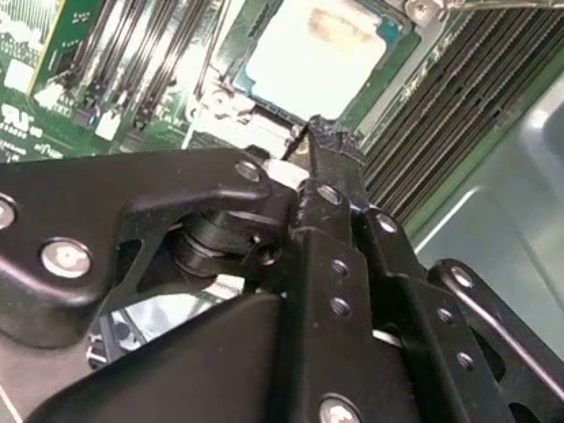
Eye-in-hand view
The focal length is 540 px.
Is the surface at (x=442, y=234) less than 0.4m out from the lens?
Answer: Yes
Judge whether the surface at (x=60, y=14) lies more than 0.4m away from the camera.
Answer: No
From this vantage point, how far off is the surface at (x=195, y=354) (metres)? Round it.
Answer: Approximately 0.07m
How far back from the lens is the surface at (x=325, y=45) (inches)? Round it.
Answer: Approximately 8in
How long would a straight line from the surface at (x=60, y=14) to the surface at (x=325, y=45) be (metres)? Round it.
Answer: Approximately 0.09m
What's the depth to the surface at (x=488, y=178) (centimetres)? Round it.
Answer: Approximately 23cm
